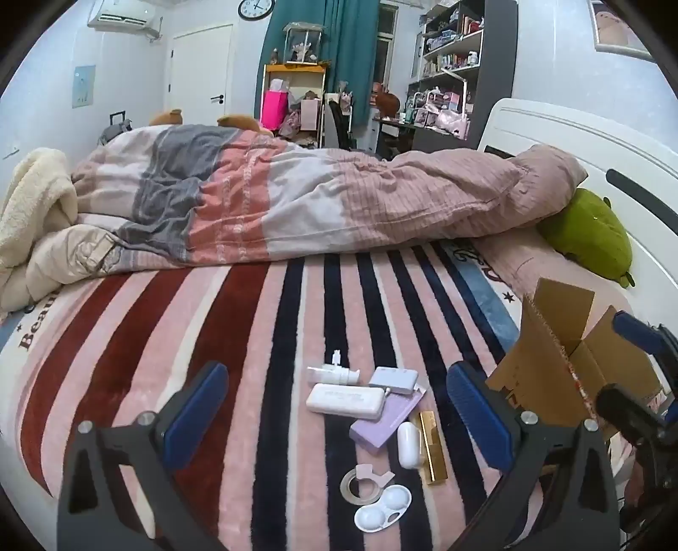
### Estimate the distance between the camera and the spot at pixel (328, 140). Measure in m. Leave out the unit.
1.748

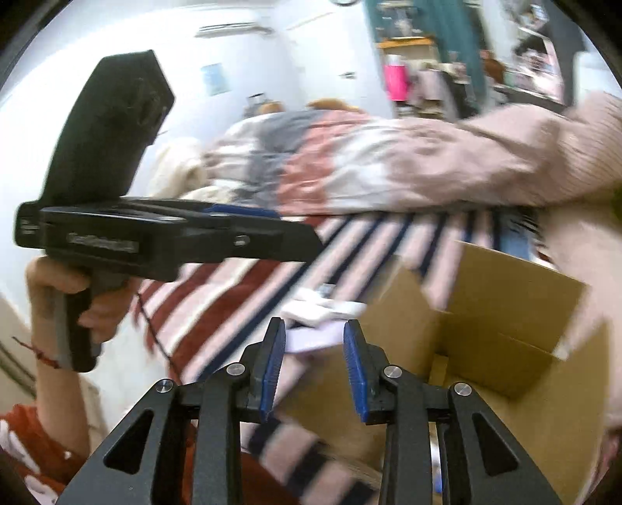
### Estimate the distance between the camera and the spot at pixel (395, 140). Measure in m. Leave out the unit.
0.503

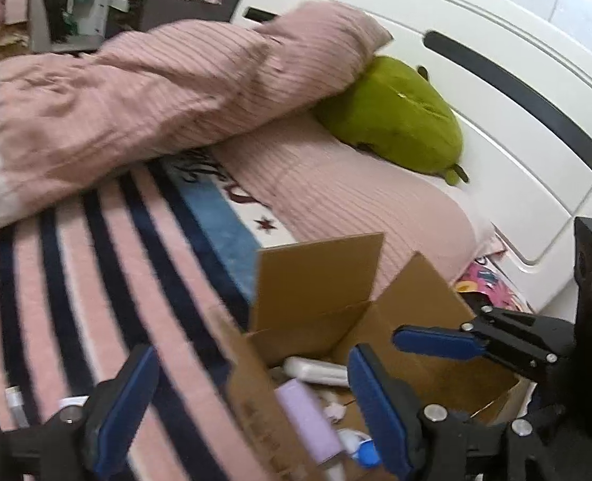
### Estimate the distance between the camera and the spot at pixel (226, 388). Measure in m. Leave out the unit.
0.297

